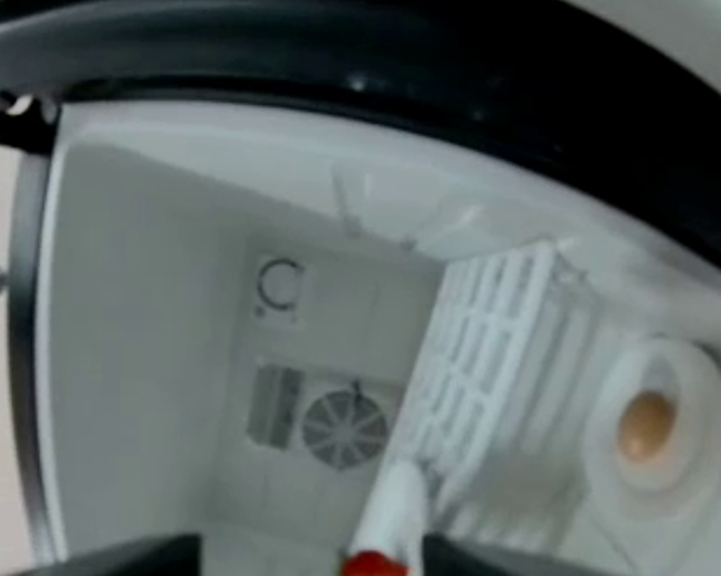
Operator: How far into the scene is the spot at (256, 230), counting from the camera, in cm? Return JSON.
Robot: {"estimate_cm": 30.6}
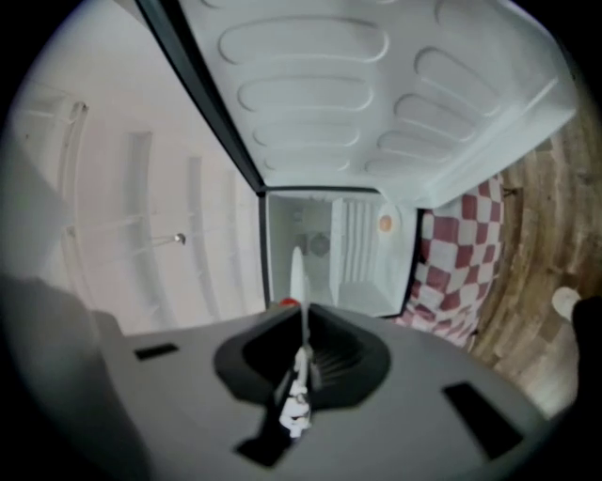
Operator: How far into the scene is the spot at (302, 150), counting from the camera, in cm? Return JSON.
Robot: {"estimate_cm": 18.7}
